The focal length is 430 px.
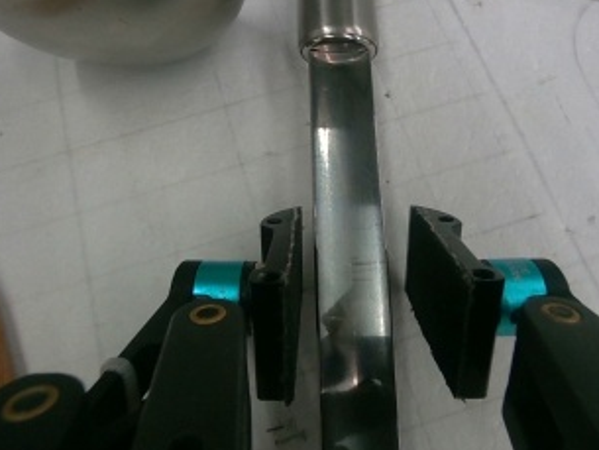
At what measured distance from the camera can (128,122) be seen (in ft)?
0.42

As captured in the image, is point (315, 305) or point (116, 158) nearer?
point (315, 305)

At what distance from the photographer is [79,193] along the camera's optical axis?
122mm

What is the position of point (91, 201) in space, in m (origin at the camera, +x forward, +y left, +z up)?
(0.121, 0.059, 0.007)

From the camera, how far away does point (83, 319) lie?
0.11m

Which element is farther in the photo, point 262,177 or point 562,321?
point 262,177

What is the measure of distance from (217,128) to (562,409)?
0.11 meters

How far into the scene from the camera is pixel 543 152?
0.12 metres

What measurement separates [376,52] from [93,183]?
3.48 inches

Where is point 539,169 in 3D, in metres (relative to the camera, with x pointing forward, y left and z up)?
(0.115, -0.066, 0.015)

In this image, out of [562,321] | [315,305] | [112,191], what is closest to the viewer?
[562,321]

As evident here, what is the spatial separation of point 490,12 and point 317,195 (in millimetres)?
87

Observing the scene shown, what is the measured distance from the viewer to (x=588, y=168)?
0.12 m

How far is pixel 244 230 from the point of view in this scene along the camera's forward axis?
116 mm

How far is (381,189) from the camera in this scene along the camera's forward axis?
0.383 ft

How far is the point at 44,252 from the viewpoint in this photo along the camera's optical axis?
0.387 ft

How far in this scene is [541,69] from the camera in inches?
4.91

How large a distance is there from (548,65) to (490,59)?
1.7cm

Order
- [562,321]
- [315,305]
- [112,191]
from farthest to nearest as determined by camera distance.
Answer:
[112,191] → [315,305] → [562,321]

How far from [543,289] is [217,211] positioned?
0.265ft

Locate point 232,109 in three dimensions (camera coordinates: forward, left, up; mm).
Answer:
(127, 20, 34)

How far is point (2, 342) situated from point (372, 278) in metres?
0.09
